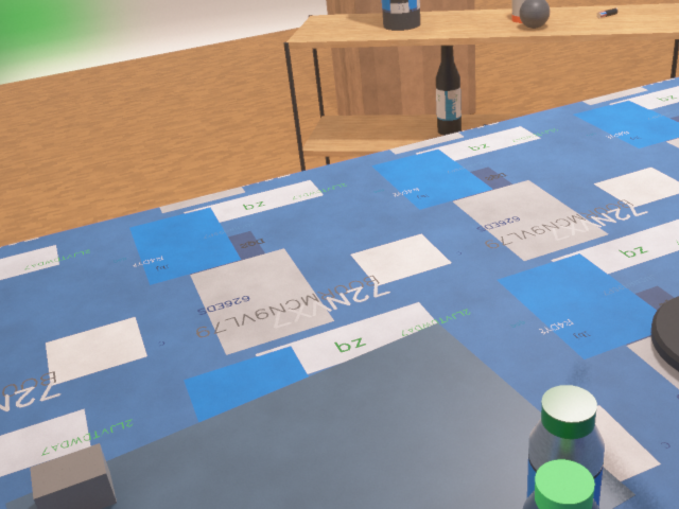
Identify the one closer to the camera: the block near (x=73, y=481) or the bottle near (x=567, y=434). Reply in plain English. Of the two, the block near (x=73, y=481) and the bottle near (x=567, y=434), the one nearest the camera is the bottle.
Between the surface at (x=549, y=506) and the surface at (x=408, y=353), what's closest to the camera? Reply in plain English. Of the surface at (x=549, y=506) and the surface at (x=408, y=353), the camera is closer to the surface at (x=549, y=506).
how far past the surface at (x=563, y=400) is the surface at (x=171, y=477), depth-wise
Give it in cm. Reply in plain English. The distance from the camera to the surface at (x=171, y=477) minus the distance to the surface at (x=563, y=400) comes out to 11.8cm.
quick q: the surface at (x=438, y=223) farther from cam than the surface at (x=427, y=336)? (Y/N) Y
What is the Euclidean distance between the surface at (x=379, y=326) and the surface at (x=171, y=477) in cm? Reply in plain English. The 3D distance between the surface at (x=379, y=326) and the surface at (x=171, y=477) comes to 21.8cm.
